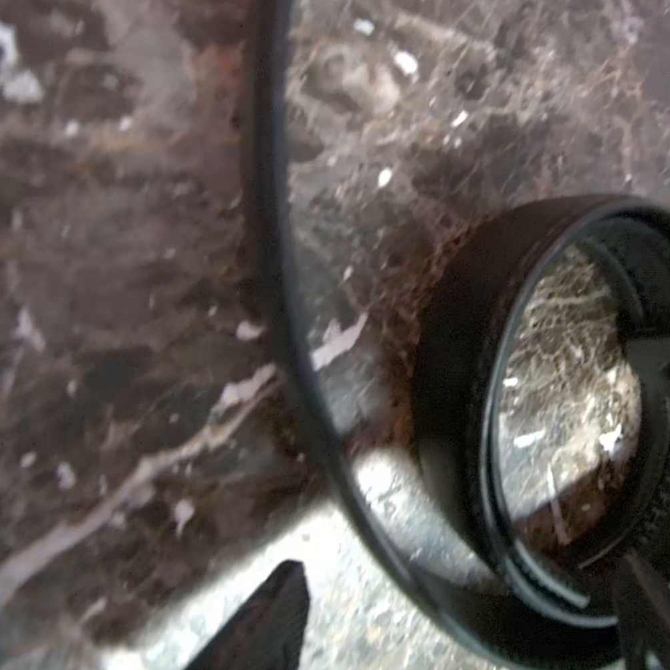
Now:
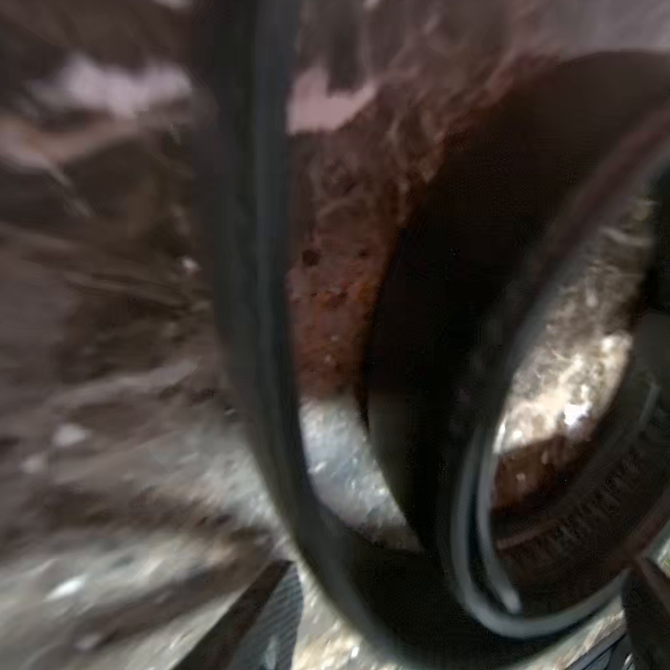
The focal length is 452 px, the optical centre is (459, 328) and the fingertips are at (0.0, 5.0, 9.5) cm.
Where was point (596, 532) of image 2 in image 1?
[661, 529]
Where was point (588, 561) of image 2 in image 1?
[660, 554]
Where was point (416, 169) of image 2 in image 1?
[408, 341]
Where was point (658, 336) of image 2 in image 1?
[643, 356]
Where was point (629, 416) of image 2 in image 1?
[660, 423]
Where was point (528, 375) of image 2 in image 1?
[552, 427]
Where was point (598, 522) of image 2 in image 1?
[662, 520]
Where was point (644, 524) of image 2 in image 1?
out of view
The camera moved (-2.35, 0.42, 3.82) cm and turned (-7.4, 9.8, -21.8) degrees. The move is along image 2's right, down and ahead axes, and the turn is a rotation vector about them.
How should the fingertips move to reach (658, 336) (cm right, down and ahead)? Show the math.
Match in image 1: (643, 356)
Lens distortion: small
Corrected for the turn = (643, 356) rotated by (7.4, -9.8, 21.8) degrees = (547, 347)
Shift in x = 547 - 658 = -111 px
Pixels from centre = 547 - 459 = 88 px
Depth = (focal length · move right - pixels from centre · move ahead) / shift = (452 · (-2.35) - 88 · 3.82) / (-111) = (-1062.2 - 336.16) / (-111) = -1398.36 / (-111) = 12.6 cm
Right of the camera = (x - centre x) · depth / focal length = (658 - 459) · 12.6 / 452 = 5.5 cm
Down from the camera = (y - centre y) · depth / focal length = (336 - 328) · 12.6 / 452 = 0.2 cm
Offset = (right, down, depth) - fingertips = (5.5, 0.2, 12.6) - (0.0, 5.0, 9.5) = (5.5, -4.8, 3.1) cm
Between the fingers? no
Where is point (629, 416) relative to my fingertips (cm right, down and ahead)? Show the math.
Match in image 1: (660, 423)
Lens distortion: small
Corrected for the turn = (660, 423) rotated by (7.4, -9.8, 21.8) degrees = (536, 410)
Shift in x = 536 - 629 = -93 px
Pixels from centre = 536 - 459 = 77 px
Depth = (focal length · move right - pixels from centre · move ahead) / shift = (452 · (-2.35) - 77 · 3.82) / (-93) = (-1062.2 - 294.14) / (-93) = -1356.34 / (-93) = 14.6 cm
Right of the camera = (x - centre x) · depth / focal length = (629 - 459) · 14.6 / 452 = 5.5 cm
Down from the camera = (y - centre y) · depth / focal length = (416 - 328) · 14.6 / 452 = 2.8 cm
Offset = (right, down, depth) - fingertips = (5.5, 2.8, 14.6) - (0.0, 5.0, 9.5) = (5.5, -2.2, 5.1) cm
Between the fingers? no
